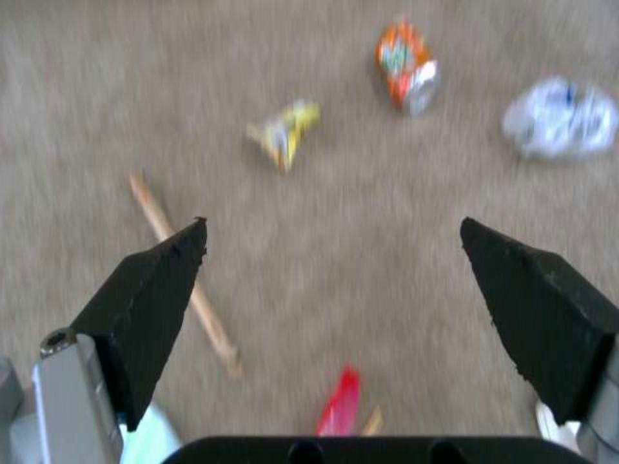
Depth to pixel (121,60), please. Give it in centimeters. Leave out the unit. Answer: 49.8
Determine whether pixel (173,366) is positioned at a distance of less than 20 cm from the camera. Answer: No.
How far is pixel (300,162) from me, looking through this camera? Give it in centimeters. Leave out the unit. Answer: 45.0
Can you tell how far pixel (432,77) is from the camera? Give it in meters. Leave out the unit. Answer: 0.456
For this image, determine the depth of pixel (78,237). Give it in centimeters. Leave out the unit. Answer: 40.5
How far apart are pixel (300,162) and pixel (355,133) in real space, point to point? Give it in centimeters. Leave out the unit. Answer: 9.3
